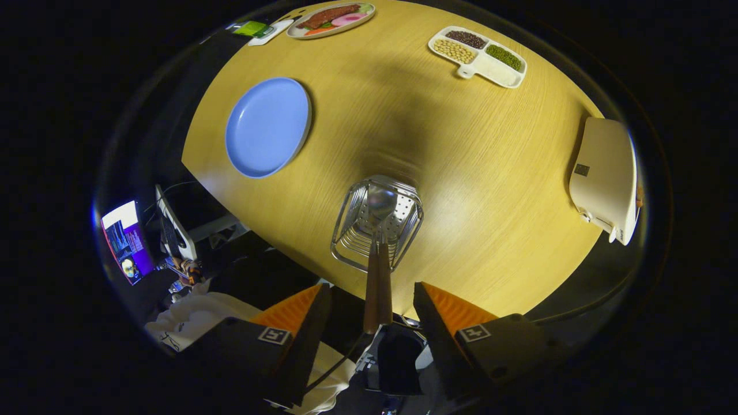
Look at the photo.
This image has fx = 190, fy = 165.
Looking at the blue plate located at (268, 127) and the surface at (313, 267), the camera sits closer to the blue plate located at (268, 127).
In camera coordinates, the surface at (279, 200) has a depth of 12.1 inches.
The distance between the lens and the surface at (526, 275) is 10.1 inches.
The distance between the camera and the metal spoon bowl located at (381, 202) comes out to 10.1 inches.
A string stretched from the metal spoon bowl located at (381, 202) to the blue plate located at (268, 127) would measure 9.8 inches.
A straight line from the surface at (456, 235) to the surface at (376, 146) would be 7.4 inches long.
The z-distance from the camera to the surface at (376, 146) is 9.6 inches.
